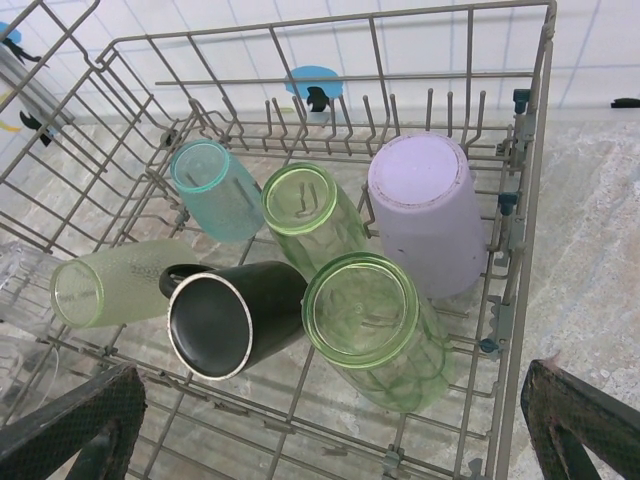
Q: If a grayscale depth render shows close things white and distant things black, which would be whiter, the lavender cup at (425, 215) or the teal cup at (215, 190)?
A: the lavender cup
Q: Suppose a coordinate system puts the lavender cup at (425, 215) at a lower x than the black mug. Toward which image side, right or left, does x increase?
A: left
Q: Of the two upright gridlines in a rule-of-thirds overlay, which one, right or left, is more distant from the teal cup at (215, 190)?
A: right
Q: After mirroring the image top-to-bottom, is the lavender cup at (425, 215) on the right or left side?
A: right
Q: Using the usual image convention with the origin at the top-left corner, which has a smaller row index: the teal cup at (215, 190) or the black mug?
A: the teal cup
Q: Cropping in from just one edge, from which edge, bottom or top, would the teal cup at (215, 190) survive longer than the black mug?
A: bottom
